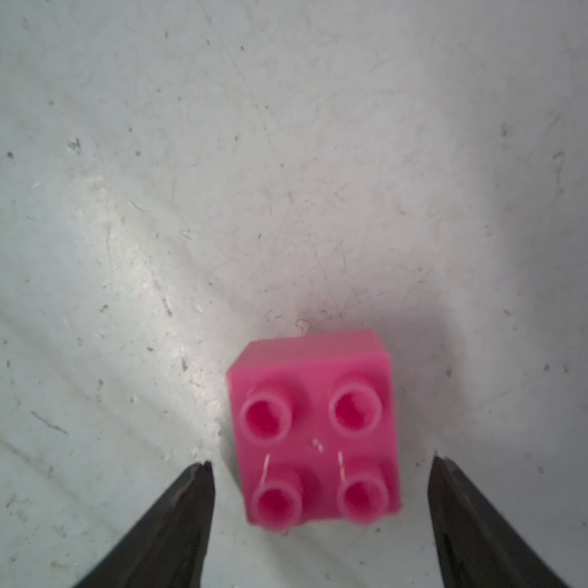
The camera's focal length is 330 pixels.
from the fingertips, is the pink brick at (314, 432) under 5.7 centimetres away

Yes

